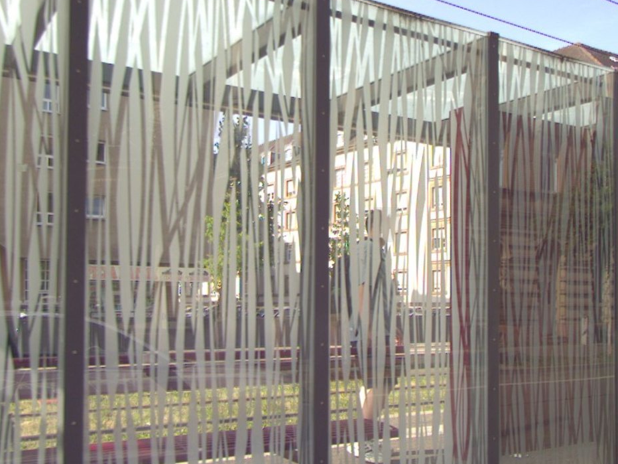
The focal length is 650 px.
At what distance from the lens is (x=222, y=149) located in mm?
3042

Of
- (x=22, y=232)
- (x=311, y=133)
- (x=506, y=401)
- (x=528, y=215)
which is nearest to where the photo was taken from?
(x=22, y=232)

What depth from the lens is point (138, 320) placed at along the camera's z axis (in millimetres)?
2770

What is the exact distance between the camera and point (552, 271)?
4.48 metres

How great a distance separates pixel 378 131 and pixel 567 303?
1947mm

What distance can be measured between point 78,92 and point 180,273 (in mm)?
857

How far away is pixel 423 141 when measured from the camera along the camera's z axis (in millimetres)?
3692

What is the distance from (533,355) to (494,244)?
76 centimetres

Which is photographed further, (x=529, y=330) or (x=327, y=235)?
(x=529, y=330)

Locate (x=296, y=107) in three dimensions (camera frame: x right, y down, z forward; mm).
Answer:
(-68, -584, 3265)

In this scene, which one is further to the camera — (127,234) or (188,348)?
(188,348)

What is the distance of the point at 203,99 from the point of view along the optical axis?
9.66ft

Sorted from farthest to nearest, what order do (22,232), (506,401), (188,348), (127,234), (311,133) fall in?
(506,401)
(311,133)
(188,348)
(127,234)
(22,232)

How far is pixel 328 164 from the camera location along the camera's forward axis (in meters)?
3.34

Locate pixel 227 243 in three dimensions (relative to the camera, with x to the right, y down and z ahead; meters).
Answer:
(-0.36, 0.05, 2.89)

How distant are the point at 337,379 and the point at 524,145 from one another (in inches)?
78.8

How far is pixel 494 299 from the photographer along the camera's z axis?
4158 millimetres

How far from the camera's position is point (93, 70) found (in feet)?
8.95

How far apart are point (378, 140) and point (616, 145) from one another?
199 cm

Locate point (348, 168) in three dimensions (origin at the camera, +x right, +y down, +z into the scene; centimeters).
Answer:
(20, -31, 341)

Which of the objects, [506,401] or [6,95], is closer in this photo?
[6,95]

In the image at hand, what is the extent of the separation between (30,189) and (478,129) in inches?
101

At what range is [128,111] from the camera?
278 cm
